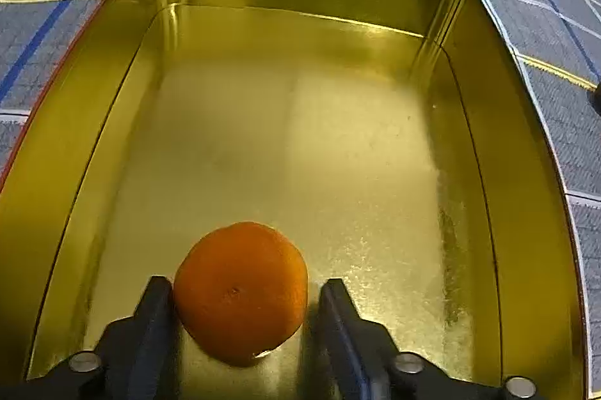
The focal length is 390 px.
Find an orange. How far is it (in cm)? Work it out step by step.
Pixel: (240, 284)
Edge pixels: (189, 333), (295, 246)
Span in pixels = √((295 − 189)² + (333 − 246)²) = 137 px
Real span ≈ 3.9 cm
Depth = focal length × real span / span in pixels = 390 × 3.9 / 137 = 11.1 cm
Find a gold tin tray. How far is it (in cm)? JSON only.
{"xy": [344, 99], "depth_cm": 18.3}
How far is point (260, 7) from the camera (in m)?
0.214
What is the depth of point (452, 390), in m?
0.062
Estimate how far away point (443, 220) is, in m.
0.151
